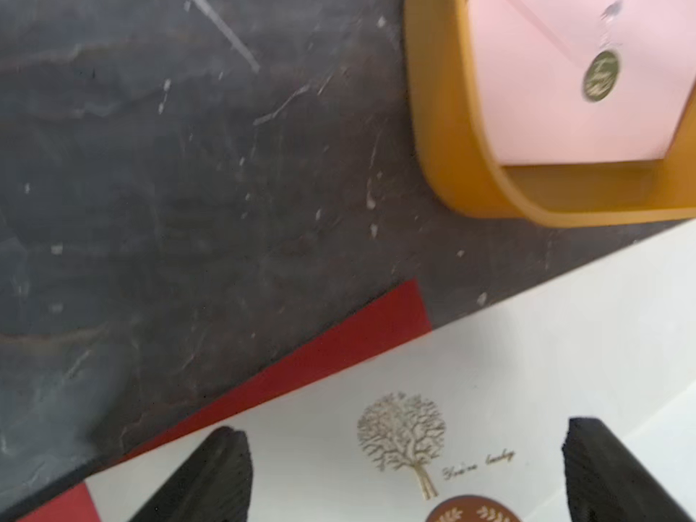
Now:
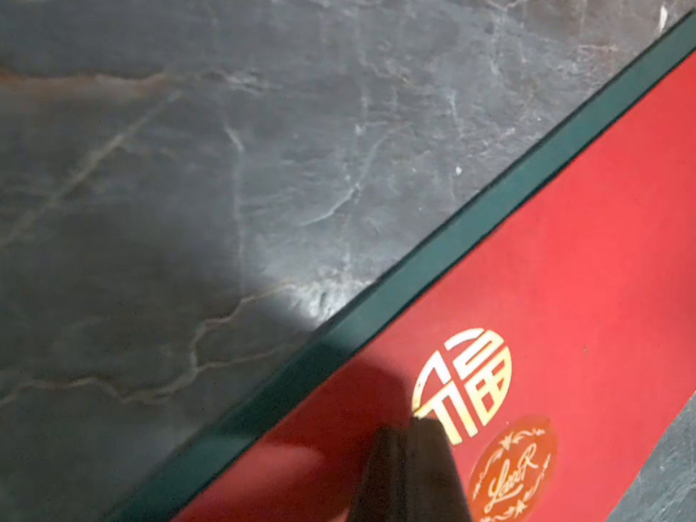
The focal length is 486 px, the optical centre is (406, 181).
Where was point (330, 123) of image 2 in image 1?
[180, 328]
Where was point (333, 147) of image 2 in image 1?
[182, 337]
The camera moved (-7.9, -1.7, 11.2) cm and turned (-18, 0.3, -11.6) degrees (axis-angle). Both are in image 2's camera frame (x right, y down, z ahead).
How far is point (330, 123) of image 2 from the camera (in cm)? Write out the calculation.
In image 1: (180, 328)
Lens distortion: small, but non-square pixels can throw off triangulation
Depth ≈ 7.9 cm
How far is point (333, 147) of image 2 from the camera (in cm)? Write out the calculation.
In image 1: (182, 337)
Lens distortion: small, but non-square pixels can throw off triangulation
Depth ≈ 8.0 cm
